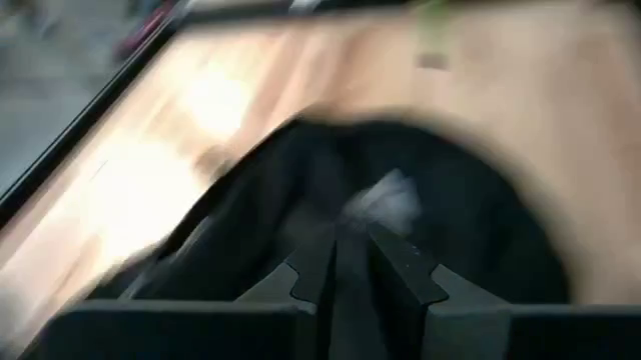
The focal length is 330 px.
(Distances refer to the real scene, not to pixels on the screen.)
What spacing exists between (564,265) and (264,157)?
0.28 meters

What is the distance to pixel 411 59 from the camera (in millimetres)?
438

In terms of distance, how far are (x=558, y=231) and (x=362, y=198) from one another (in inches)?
6.39

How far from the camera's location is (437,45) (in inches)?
17.47

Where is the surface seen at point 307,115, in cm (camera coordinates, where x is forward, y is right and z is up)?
(41.6, -1.9, 8.6)

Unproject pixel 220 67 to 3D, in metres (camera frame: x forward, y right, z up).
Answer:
(0.547, -0.173, 0.196)

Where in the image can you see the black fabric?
(350, 245)

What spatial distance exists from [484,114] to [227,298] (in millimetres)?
316

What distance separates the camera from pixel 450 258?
25.5cm

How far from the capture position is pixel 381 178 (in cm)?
31.7

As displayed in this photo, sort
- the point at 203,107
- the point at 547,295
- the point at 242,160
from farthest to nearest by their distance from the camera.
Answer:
the point at 203,107 > the point at 242,160 > the point at 547,295

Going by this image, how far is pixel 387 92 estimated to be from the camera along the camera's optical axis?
408mm

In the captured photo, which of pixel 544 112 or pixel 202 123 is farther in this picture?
pixel 202 123

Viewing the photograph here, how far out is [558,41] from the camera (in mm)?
393

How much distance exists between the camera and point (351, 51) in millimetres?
485

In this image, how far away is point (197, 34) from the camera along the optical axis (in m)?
0.65

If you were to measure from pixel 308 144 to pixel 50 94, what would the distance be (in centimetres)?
305.0

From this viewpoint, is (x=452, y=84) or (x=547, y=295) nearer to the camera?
(x=547, y=295)
